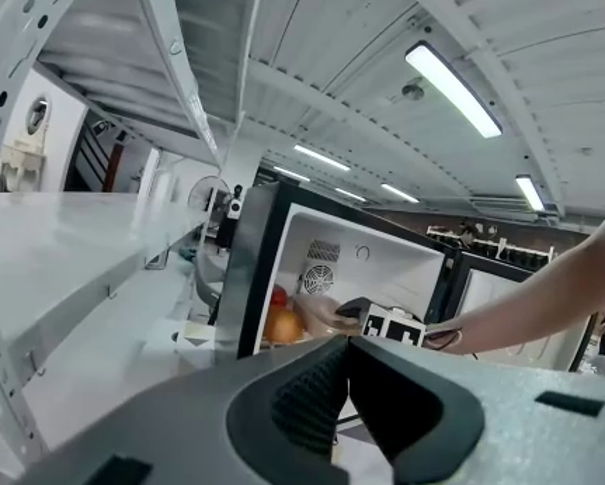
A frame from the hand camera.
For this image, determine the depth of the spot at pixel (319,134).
3.7 metres

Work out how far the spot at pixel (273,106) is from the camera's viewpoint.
3.2 metres

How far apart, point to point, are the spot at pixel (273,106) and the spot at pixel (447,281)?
3.8 metres

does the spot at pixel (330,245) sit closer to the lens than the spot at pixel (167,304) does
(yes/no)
yes

